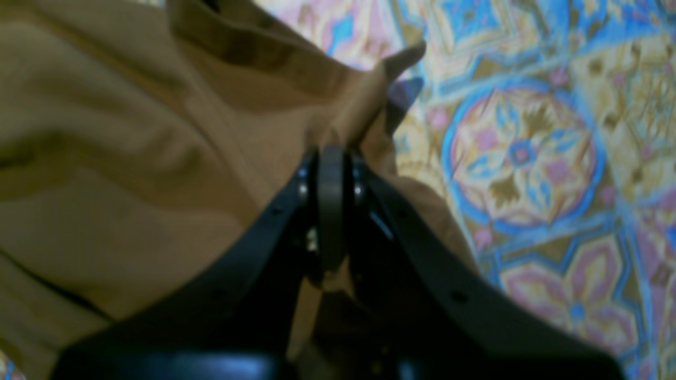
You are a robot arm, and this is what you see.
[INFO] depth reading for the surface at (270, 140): 14 cm.
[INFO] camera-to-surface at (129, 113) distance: 14 cm.
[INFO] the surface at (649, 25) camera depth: 16 cm.
